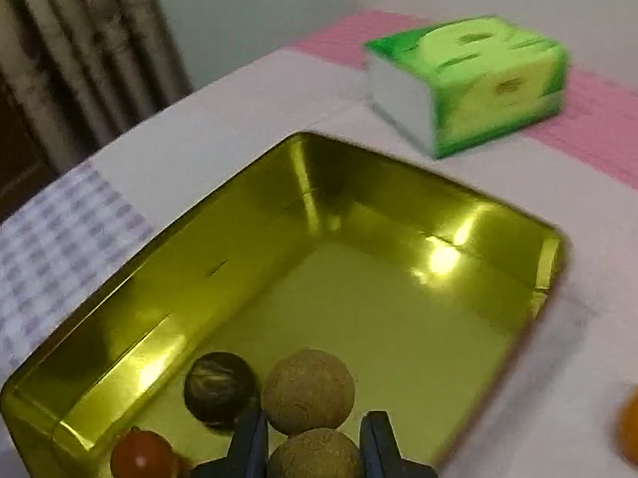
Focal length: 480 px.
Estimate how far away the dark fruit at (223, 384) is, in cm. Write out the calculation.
True size ≈ 3.5 cm
Edges: (194, 415), (245, 362)
Size in the image = sqrt((245 - 194)^2 + (415 - 362)^2) = 74 px
Distance from the camera = focal length * true size / size in the image = 480 * 3.5 / 74 = 22.7 cm
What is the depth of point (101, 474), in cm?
21.5
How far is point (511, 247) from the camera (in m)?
0.22
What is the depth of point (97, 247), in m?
0.32
